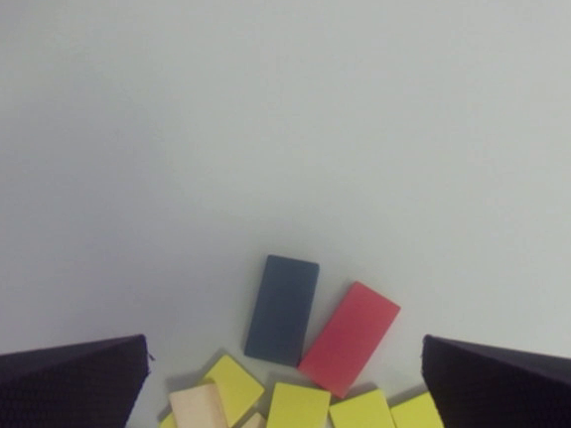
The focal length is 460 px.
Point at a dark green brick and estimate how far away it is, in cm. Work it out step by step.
Location: (282, 307)
Endpoints: (270, 361), (292, 258)
Size in pixels = √((292 − 270)² + (361 − 258)²) = 105 px
True size ≈ 4.2 cm
Depth = focal length × true size / size in pixels = 460 × 4.2 / 105 = 18.4 cm
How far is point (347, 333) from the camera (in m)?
0.171
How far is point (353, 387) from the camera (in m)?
0.168
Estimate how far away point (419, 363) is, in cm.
16.8
